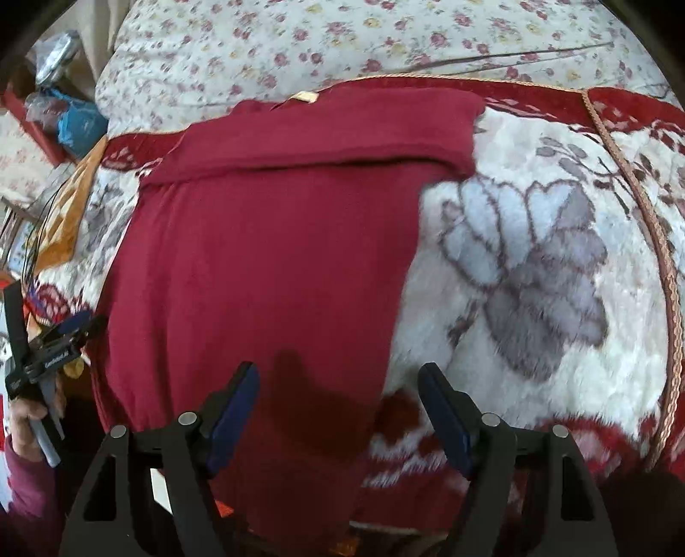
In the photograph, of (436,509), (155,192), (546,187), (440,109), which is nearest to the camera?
(436,509)

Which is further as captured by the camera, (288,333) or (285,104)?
(285,104)

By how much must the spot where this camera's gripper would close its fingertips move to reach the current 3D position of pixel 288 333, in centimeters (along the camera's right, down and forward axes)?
(-2.8, -1.6, 1.0)

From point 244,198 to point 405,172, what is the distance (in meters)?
0.129

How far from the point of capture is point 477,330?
0.122 metres

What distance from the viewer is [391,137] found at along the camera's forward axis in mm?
157

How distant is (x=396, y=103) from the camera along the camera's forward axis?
181mm

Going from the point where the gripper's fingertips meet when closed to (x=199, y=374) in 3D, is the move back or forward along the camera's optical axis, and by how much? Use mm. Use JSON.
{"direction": "forward", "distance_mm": 20}

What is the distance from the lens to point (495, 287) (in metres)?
0.126

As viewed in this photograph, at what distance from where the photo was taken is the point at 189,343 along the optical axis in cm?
16.0

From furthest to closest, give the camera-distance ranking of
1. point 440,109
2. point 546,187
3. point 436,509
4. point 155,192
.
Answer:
point 155,192, point 440,109, point 546,187, point 436,509

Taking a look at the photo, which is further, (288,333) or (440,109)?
(440,109)

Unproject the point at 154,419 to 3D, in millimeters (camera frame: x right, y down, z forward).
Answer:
(-147, 100, 156)

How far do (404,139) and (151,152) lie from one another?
60.7 cm

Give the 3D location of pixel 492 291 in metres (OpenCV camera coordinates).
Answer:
(0.084, -0.002, 0.126)

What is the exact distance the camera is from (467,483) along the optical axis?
96 mm

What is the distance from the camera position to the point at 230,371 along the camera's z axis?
143 mm

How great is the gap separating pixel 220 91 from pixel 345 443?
23.37 inches

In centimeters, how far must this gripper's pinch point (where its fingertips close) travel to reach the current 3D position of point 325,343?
1.4

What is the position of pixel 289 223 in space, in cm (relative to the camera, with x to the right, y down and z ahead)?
(-3.2, -4.7, 16.7)

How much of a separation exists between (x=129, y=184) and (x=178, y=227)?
1.384ft

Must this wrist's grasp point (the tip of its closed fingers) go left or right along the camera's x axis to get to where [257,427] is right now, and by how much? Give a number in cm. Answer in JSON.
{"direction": "left", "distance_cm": 4.5}

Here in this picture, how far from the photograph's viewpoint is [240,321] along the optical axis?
0.151 m

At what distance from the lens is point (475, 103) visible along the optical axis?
16.6 cm

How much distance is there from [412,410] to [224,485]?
123 mm

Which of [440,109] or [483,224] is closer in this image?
[483,224]

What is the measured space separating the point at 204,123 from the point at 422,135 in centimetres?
31.7
